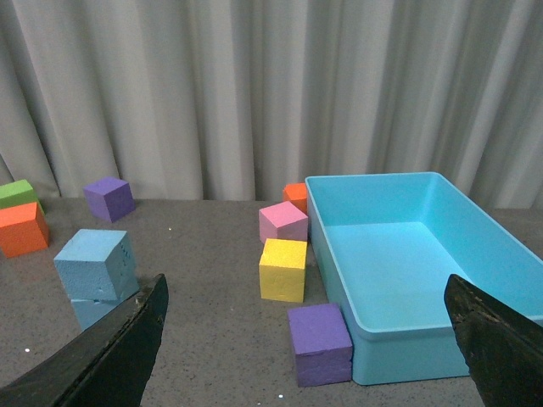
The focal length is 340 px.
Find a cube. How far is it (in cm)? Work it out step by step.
Location: (319, 334)
Opposite edges: (316, 305), (327, 383)
Size in pixels = √((327 - 316)² + (383 - 305)²) = 79 px
Real size ≈ 8.1 cm
Depth = focal length · real size / size in pixels = 340 · 8.1 / 79 = 34.9 cm
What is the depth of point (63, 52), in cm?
56.6
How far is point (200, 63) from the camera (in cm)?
61.1
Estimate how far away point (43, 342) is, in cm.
41.2
